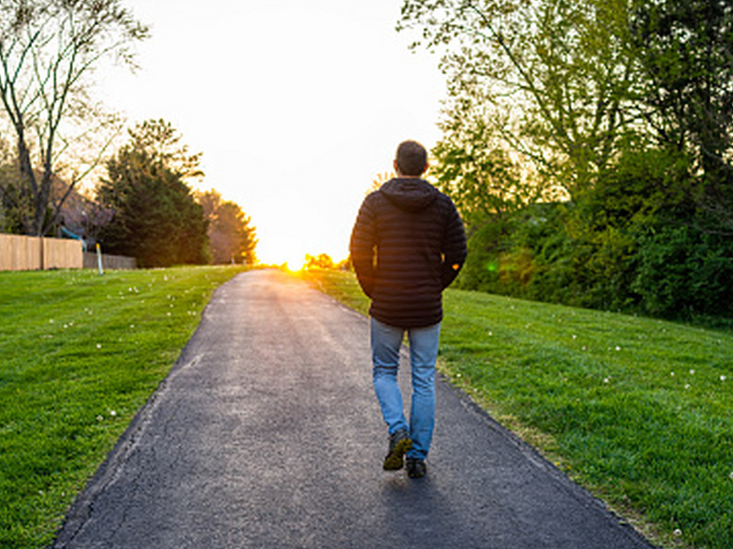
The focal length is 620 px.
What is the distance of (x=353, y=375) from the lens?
7.52 m

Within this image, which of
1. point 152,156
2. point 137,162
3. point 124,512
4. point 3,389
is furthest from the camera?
point 152,156

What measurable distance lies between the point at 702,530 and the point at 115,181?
144 feet

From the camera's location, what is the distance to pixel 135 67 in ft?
115

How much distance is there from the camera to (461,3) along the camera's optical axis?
23.9 metres

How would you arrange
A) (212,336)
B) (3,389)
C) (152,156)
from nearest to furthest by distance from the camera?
(3,389), (212,336), (152,156)

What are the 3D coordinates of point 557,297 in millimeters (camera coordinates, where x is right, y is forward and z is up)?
(7350, 23875, -900)

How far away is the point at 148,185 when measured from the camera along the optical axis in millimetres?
52132

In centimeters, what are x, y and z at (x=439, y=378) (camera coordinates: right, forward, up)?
(88, 750, -126)

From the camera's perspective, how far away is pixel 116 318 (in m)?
12.2

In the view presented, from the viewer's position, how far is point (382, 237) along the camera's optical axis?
4313mm

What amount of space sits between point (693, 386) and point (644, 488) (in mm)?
3842

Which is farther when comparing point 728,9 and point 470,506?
point 728,9

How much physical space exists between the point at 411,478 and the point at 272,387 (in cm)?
293

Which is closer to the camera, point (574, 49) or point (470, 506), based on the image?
point (470, 506)

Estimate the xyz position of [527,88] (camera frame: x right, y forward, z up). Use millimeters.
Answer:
(5801, 22376, 6702)

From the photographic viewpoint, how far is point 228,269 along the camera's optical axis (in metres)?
30.8

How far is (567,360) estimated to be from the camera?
27.5 ft

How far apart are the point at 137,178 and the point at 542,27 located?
119 feet

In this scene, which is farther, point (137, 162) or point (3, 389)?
point (137, 162)

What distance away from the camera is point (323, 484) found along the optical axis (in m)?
4.23

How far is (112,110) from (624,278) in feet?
96.7

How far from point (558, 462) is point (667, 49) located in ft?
56.4
